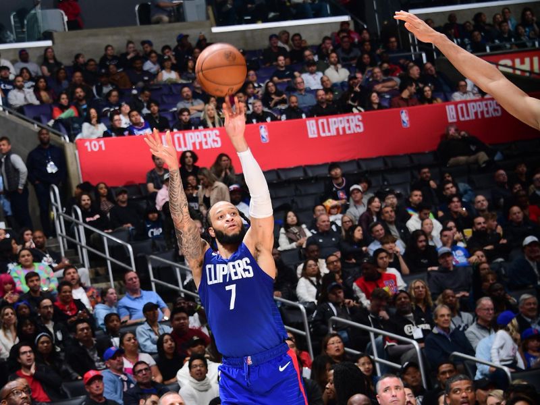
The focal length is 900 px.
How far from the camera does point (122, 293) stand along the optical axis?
12.5 m

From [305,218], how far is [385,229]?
1365 millimetres

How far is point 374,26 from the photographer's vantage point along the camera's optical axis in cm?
2044

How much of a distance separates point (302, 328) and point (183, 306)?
1.50 metres

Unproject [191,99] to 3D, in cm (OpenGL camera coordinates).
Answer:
(-139, 181, -1592)

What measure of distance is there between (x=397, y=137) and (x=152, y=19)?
257 inches

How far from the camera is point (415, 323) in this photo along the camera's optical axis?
35.0 ft

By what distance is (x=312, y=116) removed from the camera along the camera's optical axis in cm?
1597

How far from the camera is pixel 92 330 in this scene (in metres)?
10.1

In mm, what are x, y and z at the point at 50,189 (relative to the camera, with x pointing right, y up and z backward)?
(-3259, 196, -13445)

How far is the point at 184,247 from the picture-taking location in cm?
542

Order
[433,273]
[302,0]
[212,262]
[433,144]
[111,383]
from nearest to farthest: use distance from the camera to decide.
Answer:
[212,262] < [111,383] < [433,273] < [433,144] < [302,0]

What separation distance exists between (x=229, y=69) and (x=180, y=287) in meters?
5.12

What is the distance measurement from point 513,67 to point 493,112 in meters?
1.38

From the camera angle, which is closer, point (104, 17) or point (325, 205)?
point (325, 205)

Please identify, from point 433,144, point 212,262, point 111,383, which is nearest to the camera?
point 212,262

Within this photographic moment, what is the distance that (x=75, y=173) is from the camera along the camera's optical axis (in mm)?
14359

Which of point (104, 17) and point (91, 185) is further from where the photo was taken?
point (104, 17)

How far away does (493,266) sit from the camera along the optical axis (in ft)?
40.5

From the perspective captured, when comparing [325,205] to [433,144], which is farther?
[433,144]

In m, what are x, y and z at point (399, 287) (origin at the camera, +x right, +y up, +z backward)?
(1.65, -1.09, -11.50)

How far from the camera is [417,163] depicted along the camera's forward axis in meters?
15.8

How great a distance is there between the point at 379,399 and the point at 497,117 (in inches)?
418
